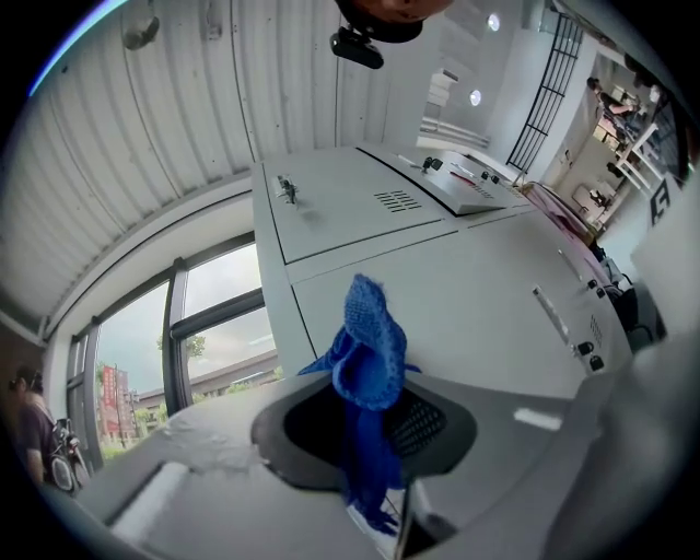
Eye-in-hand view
Operator: Compute the depth of the spot at pixel (389, 234) in camera coordinates. [cm] Reply in plain English.
Robot: Measured from the camera, the spot at pixel (389, 234) is 21.5 cm away.
Operator: Does the spot at pixel (453, 188) appear deeper in the image than the spot at pixel (234, 286)? Answer yes or no.
Robot: No.
Operator: Can you tell if the spot at pixel (397, 252) is more than 50 cm away from the camera? Answer yes or no.
Robot: No.
Operator: Is the spot at pixel (214, 276) more in the foreground than the spot at pixel (359, 152)? Answer yes or no.
Robot: No.
Operator: What's the camera's distance to the spot at pixel (231, 247), in cm? Reply in plain English.
Robot: By my estimate, the spot at pixel (231, 247) is 121.0 cm from the camera.
